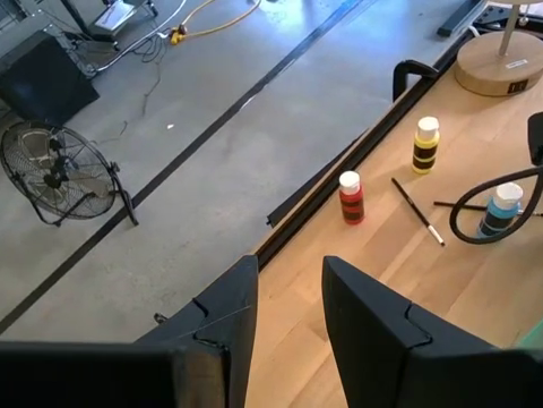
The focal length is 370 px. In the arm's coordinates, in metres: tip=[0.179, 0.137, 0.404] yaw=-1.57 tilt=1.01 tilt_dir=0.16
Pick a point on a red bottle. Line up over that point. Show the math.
Red bottle: pixel (350, 186)
Where the gripper would land: below the image
Error right in the image ≈ 0.047 m
Error up in the image ≈ 0.279 m
Image right, in the arm's axes = (cos(yaw), sin(yaw)) = (cos(-1.57), sin(-1.57)) = (0.001, -1.000)
Image up, in the arm's axes = (-sin(yaw), cos(yaw)) = (1.000, 0.001)
Move = error right × image right + error up × image up = 0.047 × (0.001, -1.000) + 0.279 × (1.000, 0.001) = (0.279, -0.047) m
Goal = tip + move = (0.179, 0.137) + (0.279, -0.047) = (0.458, 0.090) m
Distance to move = √(0.279² + (-0.047)²) = 0.283 m
Lined up to begin with (within 0.02 m)? 0.283 ≥ 0.02, so no
